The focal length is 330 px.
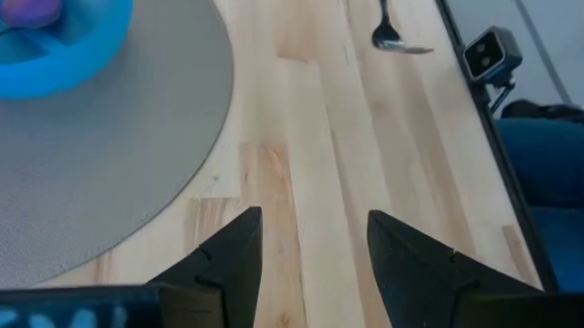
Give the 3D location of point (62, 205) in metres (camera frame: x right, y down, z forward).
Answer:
(-0.142, 0.026, 0.199)

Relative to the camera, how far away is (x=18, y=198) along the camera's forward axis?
0.19m

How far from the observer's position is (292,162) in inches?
10.07

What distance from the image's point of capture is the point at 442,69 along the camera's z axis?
0.35m

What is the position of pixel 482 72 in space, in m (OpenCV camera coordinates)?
(0.202, -0.097, 0.346)

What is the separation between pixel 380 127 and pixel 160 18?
8.24 inches

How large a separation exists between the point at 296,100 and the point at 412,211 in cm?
13.5

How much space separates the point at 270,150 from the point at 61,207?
14.2 cm

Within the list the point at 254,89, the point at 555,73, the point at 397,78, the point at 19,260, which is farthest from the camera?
the point at 555,73

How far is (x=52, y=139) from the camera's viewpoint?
0.21 meters

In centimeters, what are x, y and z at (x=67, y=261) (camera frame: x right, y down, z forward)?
(-13.2, 5.7, 18.9)

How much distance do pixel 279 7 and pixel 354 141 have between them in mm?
150

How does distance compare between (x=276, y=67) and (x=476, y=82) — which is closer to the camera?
(x=276, y=67)

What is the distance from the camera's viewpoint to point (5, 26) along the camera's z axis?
0.799 ft

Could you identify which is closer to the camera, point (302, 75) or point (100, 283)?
point (100, 283)

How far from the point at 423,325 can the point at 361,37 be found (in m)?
0.31

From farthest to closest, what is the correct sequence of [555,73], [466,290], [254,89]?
[555,73]
[254,89]
[466,290]

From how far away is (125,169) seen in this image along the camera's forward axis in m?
0.22

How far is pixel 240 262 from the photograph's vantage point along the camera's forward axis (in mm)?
71

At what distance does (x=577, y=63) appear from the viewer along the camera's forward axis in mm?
1708

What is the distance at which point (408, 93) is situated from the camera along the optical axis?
0.32 meters

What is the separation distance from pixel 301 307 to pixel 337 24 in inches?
10.35

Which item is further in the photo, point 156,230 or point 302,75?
point 302,75
